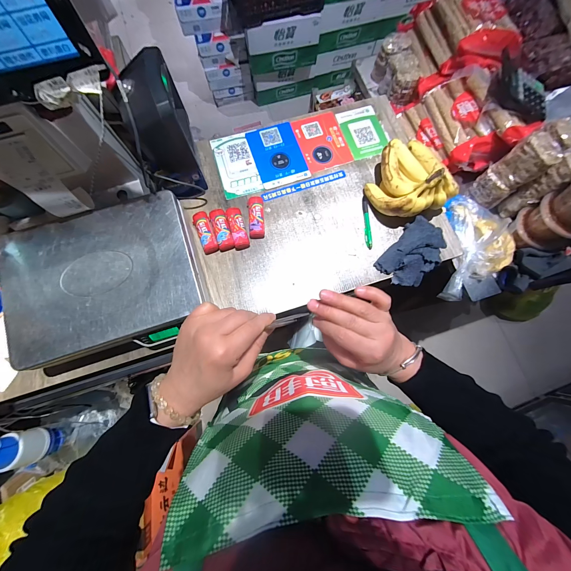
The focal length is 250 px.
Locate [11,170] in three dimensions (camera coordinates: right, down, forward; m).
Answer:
(-0.418, -0.176, 0.379)

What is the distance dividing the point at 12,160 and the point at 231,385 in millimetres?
468

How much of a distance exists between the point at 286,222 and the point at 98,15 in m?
0.437

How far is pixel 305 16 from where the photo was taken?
4.256 ft

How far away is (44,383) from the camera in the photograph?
1.680 feet

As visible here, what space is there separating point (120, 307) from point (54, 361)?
0.472 ft

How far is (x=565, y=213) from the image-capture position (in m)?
0.548

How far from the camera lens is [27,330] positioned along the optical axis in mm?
443

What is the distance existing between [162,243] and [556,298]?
7.132ft

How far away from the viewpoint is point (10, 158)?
36.8cm

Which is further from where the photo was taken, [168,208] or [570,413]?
[570,413]

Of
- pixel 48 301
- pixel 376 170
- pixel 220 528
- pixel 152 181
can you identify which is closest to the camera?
pixel 220 528

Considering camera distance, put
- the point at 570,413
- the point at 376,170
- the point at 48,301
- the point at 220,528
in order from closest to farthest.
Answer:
1. the point at 220,528
2. the point at 48,301
3. the point at 376,170
4. the point at 570,413

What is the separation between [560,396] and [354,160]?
1.626 meters

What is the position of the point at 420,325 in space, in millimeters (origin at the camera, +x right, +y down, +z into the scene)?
(825, 246, 1518)

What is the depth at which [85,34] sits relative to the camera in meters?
0.262

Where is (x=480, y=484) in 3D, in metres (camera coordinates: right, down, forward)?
(0.131, 0.133, 0.167)

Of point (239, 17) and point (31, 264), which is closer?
point (31, 264)

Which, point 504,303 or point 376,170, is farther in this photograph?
point 504,303

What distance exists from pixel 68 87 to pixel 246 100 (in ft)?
5.841

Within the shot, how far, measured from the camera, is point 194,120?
72.11 inches

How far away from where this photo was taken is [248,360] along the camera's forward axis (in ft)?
0.916

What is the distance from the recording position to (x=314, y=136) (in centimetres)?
65.3
